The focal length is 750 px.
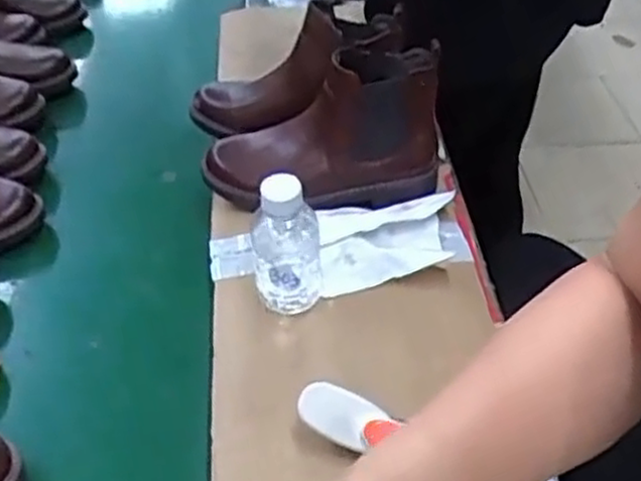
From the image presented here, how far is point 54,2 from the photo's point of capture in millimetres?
1079

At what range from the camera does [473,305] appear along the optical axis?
2.277 feet

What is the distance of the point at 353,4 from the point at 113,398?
2.251 feet

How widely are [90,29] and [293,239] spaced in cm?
67.2

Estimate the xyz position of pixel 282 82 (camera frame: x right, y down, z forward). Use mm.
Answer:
(-39, -168, 800)

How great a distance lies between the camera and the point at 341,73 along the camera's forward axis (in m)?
0.685

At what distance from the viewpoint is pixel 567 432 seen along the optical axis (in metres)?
0.355

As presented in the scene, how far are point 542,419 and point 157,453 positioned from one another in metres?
0.371

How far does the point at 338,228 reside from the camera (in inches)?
28.81

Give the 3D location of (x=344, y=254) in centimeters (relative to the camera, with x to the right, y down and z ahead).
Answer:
(2.3, 1.3, 71.5)

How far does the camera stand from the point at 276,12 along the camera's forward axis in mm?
1047

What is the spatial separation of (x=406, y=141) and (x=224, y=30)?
1.199ft

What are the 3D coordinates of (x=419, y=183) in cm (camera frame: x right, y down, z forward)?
(10.1, -5.9, 76.1)

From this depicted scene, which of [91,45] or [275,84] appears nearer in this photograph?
[275,84]

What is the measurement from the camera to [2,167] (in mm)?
814

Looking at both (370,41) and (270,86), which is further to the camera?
(270,86)

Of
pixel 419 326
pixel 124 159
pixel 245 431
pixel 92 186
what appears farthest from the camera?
pixel 124 159

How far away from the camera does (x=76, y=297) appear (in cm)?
73.8

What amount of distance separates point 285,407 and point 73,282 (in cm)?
27.1

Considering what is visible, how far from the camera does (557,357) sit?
0.356 metres

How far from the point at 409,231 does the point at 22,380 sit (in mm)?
373

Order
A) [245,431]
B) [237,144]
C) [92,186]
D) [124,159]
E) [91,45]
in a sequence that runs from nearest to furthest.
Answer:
1. [245,431]
2. [237,144]
3. [92,186]
4. [124,159]
5. [91,45]

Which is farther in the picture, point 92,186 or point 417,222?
point 92,186
